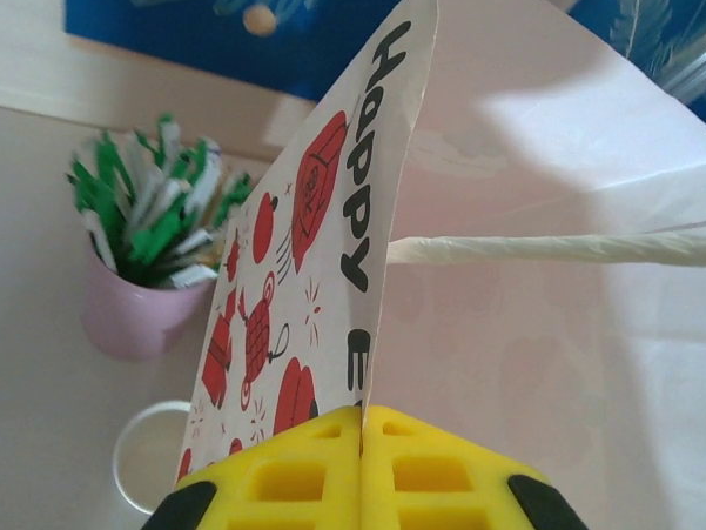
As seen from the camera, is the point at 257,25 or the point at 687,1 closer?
the point at 257,25

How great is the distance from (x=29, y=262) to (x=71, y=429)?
0.181 metres

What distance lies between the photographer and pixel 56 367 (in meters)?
0.445

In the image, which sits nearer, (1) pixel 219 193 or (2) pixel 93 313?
(1) pixel 219 193

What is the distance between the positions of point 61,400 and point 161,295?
0.169 m

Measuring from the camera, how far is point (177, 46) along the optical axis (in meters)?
0.527

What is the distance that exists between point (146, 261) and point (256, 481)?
13.44 inches

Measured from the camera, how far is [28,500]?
38.8cm

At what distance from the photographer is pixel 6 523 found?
1.233 feet

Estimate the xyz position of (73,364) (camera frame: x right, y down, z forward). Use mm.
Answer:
(-275, 98, 453)

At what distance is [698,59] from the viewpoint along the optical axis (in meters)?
0.676

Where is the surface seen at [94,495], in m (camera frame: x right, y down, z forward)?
(-0.230, 0.205, 0.411)

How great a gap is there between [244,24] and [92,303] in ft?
1.127

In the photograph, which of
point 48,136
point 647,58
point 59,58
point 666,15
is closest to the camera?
point 59,58

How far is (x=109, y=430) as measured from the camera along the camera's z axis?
0.440 m

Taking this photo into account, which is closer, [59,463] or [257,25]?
[59,463]

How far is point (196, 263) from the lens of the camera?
0.361 metres

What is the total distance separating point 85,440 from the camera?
1.402ft

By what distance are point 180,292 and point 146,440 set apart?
0.170m

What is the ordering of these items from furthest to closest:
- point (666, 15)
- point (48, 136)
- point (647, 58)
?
1. point (647, 58)
2. point (666, 15)
3. point (48, 136)

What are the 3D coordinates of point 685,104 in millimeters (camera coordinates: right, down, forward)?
(521, -252, 712)

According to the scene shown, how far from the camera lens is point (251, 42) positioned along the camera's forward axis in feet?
1.769
